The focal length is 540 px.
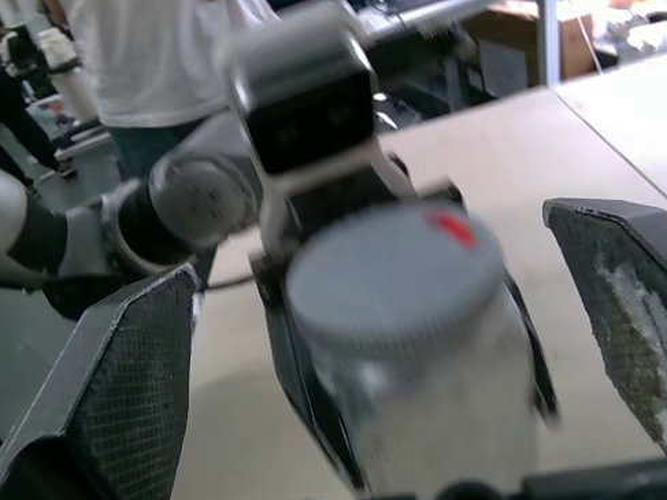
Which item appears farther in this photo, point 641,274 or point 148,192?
point 148,192

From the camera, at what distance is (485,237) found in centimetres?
11.6

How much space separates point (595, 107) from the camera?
61.7 cm

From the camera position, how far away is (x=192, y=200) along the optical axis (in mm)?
295

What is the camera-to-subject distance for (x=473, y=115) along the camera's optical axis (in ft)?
2.305

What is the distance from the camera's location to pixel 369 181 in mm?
193

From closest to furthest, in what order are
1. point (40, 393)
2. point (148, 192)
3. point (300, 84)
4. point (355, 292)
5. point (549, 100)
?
point (40, 393), point (355, 292), point (300, 84), point (148, 192), point (549, 100)

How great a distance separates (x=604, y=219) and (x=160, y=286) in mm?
72

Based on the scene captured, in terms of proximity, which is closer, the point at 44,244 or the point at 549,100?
the point at 44,244

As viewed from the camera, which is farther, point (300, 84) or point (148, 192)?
point (148, 192)

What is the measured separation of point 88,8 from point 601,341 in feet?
3.356

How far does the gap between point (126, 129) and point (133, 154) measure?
1.87 inches

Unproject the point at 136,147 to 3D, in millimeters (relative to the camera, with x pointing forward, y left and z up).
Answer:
(988, 366, 191)

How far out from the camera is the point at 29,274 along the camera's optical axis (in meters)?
0.314

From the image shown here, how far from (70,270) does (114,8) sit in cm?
73.9

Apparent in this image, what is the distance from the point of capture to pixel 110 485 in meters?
0.065

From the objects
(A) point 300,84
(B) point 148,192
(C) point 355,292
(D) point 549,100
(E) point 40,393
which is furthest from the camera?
(D) point 549,100

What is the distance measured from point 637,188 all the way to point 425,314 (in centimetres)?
46.1

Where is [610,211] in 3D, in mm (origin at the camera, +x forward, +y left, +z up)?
(84, -43, 6)

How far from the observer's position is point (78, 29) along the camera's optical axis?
0.915 metres

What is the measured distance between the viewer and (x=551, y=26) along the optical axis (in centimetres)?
129.0

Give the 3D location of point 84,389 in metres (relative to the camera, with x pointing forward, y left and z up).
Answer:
(0.064, 0.030, -0.017)

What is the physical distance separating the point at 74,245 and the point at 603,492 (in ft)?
1.095
